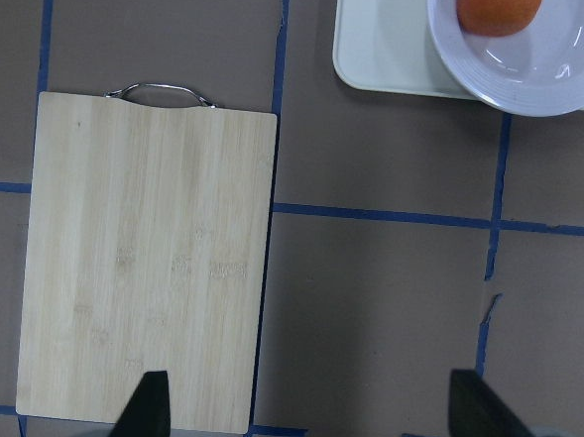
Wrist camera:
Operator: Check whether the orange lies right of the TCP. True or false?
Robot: true
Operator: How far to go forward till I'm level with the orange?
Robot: 27.3 centimetres
